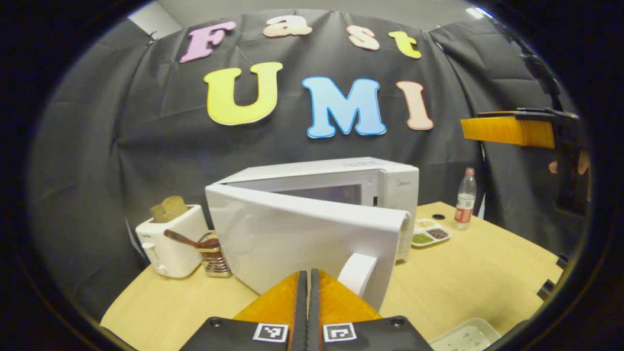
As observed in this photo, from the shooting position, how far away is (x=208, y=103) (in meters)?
0.672

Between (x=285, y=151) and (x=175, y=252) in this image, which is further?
(x=285, y=151)

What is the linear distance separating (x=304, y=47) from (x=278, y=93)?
348 millimetres

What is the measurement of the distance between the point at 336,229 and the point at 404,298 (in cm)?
31.4

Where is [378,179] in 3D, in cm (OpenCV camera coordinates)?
(14.1, 0.7, 38.6)

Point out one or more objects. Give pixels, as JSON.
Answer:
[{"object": "microwave oven", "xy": [346, 189]}]

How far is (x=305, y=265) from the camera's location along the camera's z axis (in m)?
0.182

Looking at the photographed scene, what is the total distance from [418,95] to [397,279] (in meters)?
0.996

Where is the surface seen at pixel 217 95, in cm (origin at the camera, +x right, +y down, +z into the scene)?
(-40.3, -39.9, 68.0)

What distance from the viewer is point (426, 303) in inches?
9.54

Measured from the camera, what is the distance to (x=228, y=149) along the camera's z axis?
2.337 feet

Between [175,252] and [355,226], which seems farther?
[175,252]

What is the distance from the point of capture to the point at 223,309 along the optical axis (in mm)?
269

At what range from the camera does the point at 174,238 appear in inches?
12.37

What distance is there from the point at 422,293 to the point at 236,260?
398 mm

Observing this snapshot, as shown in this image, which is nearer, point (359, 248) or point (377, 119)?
point (359, 248)

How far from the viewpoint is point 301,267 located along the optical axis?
0.612ft

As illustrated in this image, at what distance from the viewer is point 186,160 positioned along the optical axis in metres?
0.671
